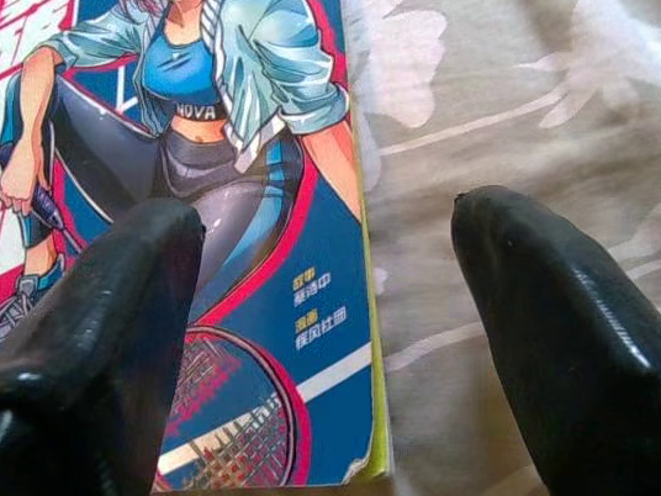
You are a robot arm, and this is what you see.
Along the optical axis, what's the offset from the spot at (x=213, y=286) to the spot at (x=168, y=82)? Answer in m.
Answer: 0.027
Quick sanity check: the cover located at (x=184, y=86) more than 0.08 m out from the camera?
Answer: yep
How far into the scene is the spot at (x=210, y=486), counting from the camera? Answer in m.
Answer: 0.115
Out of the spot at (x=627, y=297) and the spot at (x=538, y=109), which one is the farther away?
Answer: spot at (x=538, y=109)
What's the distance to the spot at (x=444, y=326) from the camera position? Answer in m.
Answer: 0.121
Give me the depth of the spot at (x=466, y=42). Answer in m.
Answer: 0.143
